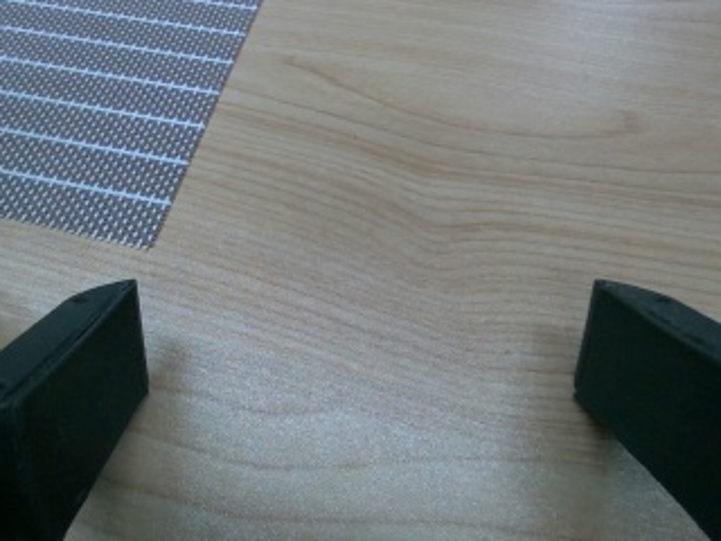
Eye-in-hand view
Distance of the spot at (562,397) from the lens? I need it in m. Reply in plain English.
The estimated depth of the spot at (562,397) from the camera is 0.102 m.
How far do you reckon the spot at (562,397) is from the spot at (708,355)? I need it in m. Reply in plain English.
The straight-line distance between the spot at (562,397) and the spot at (708,355) is 0.039 m.
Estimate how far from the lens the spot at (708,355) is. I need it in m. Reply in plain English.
Measured from the camera, the spot at (708,355) is 0.066 m away.
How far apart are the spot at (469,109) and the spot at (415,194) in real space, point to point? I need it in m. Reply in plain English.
The real-world distance between the spot at (469,109) and the spot at (415,194) is approximately 0.033 m.
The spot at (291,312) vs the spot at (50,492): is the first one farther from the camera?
Yep
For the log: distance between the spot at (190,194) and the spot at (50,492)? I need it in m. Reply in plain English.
A string stretched from the spot at (190,194) to the spot at (50,492) would measure 0.076 m.
